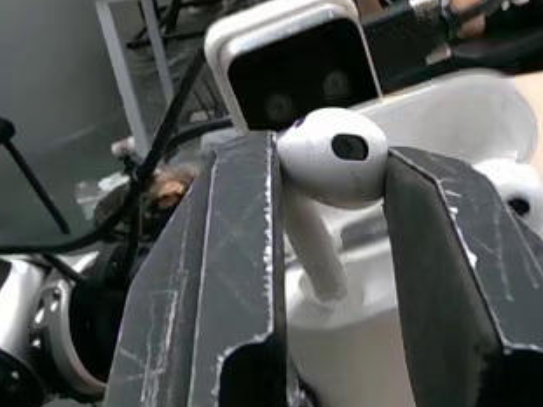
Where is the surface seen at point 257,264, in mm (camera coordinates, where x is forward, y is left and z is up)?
(67, 1, -6)

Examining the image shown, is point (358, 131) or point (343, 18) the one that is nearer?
point (358, 131)

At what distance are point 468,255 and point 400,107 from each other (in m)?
0.116

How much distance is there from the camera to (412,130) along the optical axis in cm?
18.0

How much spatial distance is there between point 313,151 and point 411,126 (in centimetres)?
8.8

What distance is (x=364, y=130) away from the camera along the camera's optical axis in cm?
10.1

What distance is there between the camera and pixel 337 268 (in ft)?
0.444

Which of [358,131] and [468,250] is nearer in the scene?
[468,250]

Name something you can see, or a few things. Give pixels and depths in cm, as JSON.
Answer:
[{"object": "earbud", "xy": [330, 161], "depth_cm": 9.8}]

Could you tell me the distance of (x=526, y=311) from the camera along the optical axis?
0.064m

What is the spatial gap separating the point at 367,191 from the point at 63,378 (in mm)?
280

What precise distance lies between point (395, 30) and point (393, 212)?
13.0 cm

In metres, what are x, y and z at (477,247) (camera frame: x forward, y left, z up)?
(0.070, -0.021, -0.004)

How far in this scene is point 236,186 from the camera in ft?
0.257

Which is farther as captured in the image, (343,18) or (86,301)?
(86,301)

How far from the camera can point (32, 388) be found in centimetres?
34.7

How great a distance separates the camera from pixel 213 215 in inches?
2.90

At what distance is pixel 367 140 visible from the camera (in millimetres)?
100
